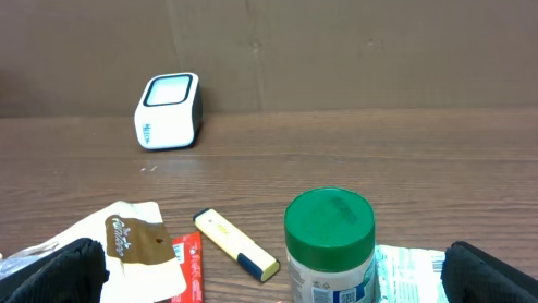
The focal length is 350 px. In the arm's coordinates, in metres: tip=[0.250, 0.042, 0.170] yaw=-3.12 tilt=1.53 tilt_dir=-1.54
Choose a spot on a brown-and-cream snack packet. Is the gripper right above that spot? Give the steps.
Brown-and-cream snack packet: pixel (127, 228)
Going straight down, the gripper lands: below the picture
Gap right in the picture ≈ -0.166 m
Gap up in the picture ≈ 0.198 m
Picture right, in the arm's axes = (cos(yaw), sin(yaw)) = (cos(-3.12), sin(-3.12)) = (-1.000, -0.022)
Picture up, in the arm's axes = (-sin(yaw), cos(yaw)) = (0.022, -1.000)
Move = gap right × picture right + gap up × picture up = -0.166 × (-1.000, -0.022) + 0.198 × (0.022, -1.000) = (0.170, -0.194) m
Goal = tip + move = (0.250, 0.042) + (0.170, -0.194) = (0.420, -0.152) m
Length of the move = √(0.170² + (-0.194)²) = 0.258 m
Lined up (within 0.02 m)? 0.258 ≥ 0.02, so no
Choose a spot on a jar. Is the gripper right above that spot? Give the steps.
Jar: pixel (328, 217)
Going straight down, the gripper lands: below the picture
Gap right in the picture ≈ 0.027 m
Gap up in the picture ≈ 0.127 m
Picture right, in the arm's axes = (cos(yaw), sin(yaw)) = (cos(-3.12), sin(-3.12)) = (-1.000, -0.022)
Picture up, in the arm's axes = (-sin(yaw), cos(yaw)) = (0.022, -1.000)
Move = gap right × picture right + gap up × picture up = 0.027 × (-1.000, -0.022) + 0.127 × (0.022, -1.000) = (-0.024, -0.128) m
Goal = tip + move = (0.250, 0.042) + (-0.024, -0.128) = (0.226, -0.086) m
Length of the move = √((-0.024)² + (-0.128)²) = 0.130 m
Lined up (within 0.02 m)? 0.130 ≥ 0.02, so no
